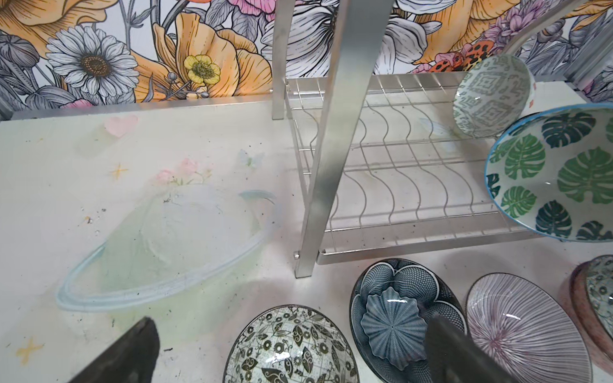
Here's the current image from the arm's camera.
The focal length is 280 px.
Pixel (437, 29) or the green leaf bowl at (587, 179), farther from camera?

pixel (437, 29)

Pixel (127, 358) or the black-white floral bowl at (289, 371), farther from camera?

the black-white floral bowl at (289, 371)

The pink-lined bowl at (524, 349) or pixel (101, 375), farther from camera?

the pink-lined bowl at (524, 349)

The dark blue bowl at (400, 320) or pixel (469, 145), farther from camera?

pixel (469, 145)

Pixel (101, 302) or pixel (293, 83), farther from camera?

pixel (293, 83)

